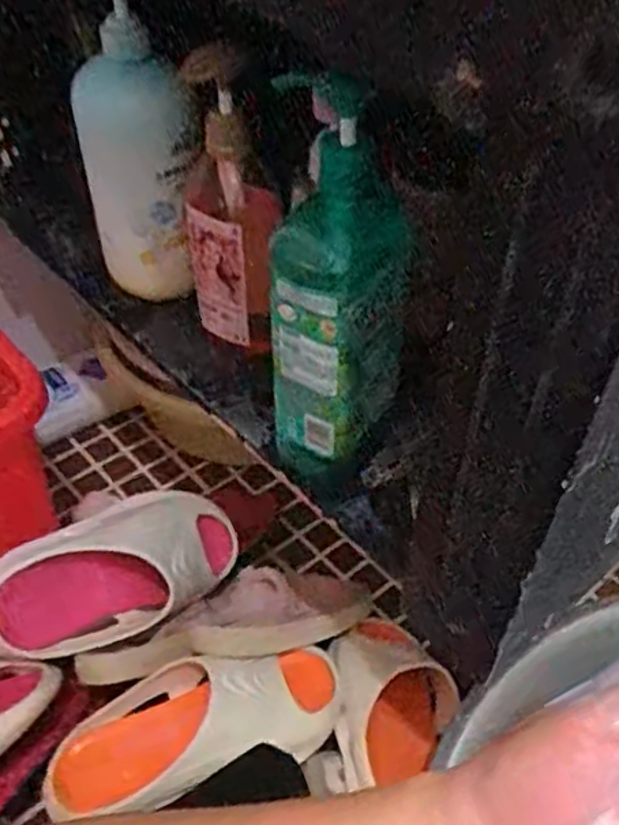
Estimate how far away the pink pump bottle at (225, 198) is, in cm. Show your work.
Opposite edges: (229, 46), (237, 346)
Actual size ~ 22.8 cm
Apparent size = sqrt((237 - 229)**2 + (346 - 46)**2) = 300 px
Focal length ~ 790 px
Depth = focal length * actual size / apparent size = 790 * 22.8 / 300 = 60.0 cm
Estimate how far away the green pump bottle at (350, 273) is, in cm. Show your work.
Opposite edges: (340, 77), (340, 466)
Actual size ~ 25.0 cm
Apparent size = 466 - 77 = 389 px
Depth = focal length * actual size / apparent size = 790 * 25.0 / 389 = 50.8 cm
